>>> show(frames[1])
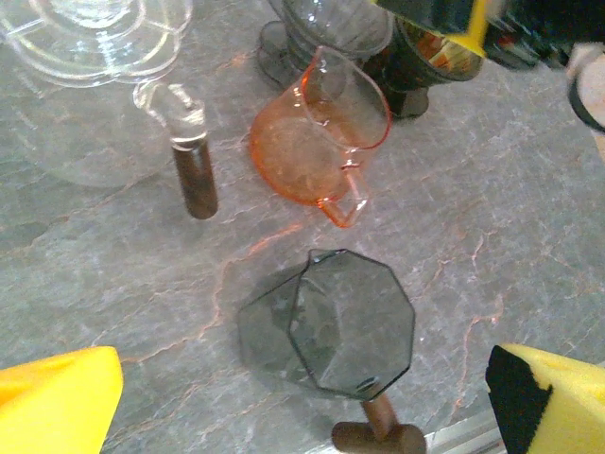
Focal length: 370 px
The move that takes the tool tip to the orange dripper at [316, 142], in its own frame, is nine millimetres right, fourteen millimetres up and one hundred eighty-five millimetres forward.
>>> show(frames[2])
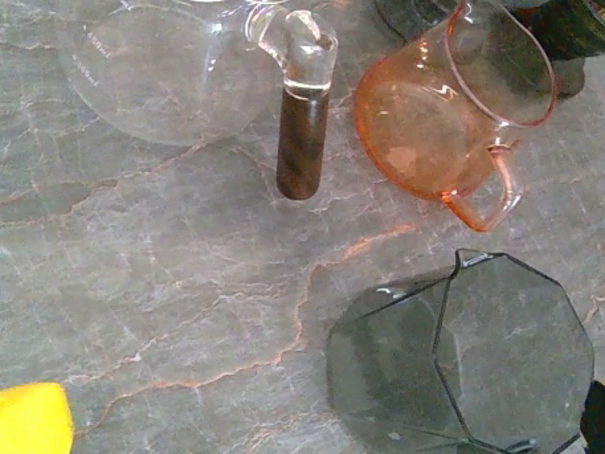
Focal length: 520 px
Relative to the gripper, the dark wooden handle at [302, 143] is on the left.
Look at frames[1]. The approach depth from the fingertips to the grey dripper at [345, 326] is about ninety-one millimetres.
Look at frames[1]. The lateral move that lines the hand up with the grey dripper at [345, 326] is twenty-four millimetres right.
